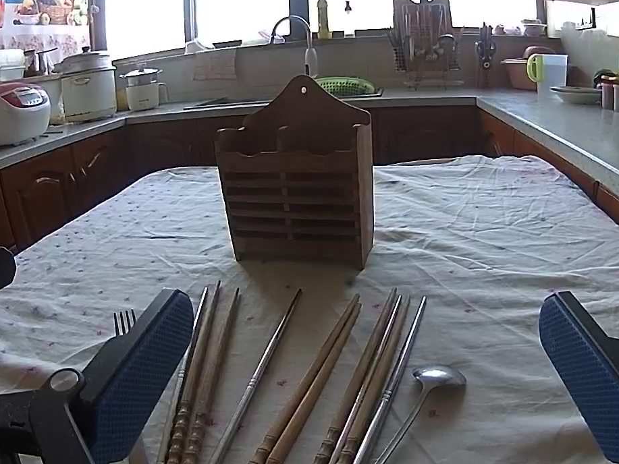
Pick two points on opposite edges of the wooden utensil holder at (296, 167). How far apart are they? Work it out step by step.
True size ≈ 19.2 cm
Edge pixels: (292, 80), (296, 259)
Apparent size = √((296 − 292)² + (259 − 80)²) = 179 px
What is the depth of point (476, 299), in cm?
33.8
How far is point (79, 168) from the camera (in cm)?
127.2
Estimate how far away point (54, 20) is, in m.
1.74
